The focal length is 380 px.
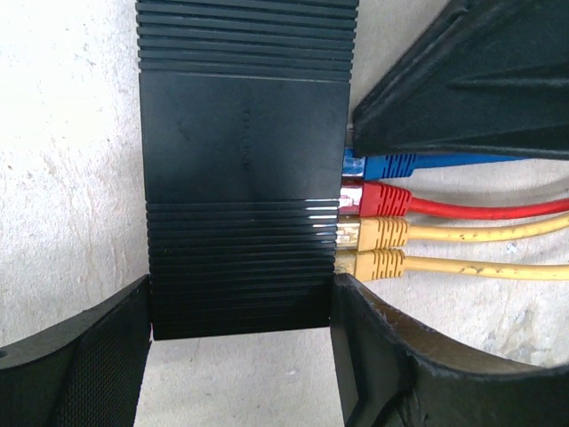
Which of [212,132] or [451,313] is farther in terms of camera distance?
[451,313]

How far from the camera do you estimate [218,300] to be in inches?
5.12

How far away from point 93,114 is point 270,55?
2.57 inches

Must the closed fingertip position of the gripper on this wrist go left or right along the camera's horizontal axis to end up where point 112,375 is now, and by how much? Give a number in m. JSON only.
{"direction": "left", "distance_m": 0.028}

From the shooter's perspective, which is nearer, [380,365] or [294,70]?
[380,365]

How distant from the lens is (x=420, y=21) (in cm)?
15.1

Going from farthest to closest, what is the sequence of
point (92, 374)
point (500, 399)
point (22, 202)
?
point (22, 202) > point (92, 374) > point (500, 399)

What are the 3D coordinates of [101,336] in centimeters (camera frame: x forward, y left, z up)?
(8.7, 4.3, -2.9)

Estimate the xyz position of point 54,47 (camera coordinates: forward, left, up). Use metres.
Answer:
(0.121, 0.075, 0.054)

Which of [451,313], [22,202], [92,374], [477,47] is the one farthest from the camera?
[451,313]

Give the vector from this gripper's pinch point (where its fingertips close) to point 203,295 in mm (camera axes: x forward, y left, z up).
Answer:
(-19, 14, -2)

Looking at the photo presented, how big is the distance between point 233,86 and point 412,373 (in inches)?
3.48

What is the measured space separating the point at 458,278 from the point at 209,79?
15.4cm

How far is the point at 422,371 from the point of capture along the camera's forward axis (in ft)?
0.22

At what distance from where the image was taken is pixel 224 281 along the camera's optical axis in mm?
129

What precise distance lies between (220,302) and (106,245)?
51 millimetres

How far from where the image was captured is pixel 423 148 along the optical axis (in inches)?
5.14

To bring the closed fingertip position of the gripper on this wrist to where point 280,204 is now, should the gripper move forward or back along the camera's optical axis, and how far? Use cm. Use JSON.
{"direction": "back", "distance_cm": 2.1}

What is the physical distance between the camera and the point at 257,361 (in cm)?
17.7

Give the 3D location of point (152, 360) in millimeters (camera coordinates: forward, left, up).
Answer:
(163, 58, -64)

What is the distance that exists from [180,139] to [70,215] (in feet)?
0.19

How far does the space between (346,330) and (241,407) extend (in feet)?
0.31

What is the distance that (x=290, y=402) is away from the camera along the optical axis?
0.19 meters

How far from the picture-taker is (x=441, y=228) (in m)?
0.17

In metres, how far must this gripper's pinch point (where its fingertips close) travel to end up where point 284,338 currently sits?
0.05

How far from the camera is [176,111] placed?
112 millimetres

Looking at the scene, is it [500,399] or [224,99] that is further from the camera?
[224,99]
